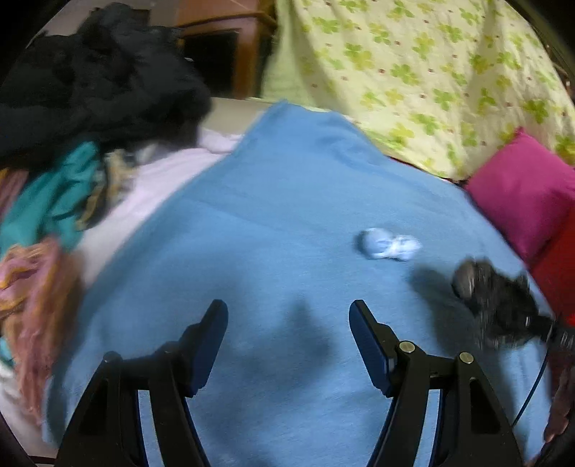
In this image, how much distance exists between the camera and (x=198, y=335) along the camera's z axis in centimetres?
8.1

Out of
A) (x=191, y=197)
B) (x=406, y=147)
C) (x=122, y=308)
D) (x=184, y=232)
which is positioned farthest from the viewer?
(x=406, y=147)

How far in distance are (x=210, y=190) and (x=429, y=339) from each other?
325 millimetres

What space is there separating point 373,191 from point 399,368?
13.81 inches

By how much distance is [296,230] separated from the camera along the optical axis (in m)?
0.252

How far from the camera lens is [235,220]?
0.251m

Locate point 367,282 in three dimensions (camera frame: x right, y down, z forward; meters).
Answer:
(0.082, 0.037, 0.213)

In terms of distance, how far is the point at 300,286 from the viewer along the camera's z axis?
198 millimetres

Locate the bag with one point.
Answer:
(495, 305)

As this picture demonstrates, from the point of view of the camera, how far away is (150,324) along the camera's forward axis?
150 millimetres

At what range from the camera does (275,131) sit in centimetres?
45.4

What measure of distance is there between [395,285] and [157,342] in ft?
0.763

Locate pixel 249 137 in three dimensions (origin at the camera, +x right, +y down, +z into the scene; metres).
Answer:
(-0.084, -0.241, 0.440)

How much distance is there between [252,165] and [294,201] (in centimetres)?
13.1

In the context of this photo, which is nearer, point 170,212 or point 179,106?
point 170,212

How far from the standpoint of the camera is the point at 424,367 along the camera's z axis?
0.059m

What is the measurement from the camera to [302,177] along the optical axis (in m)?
0.357

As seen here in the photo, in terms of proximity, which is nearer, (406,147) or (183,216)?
(183,216)
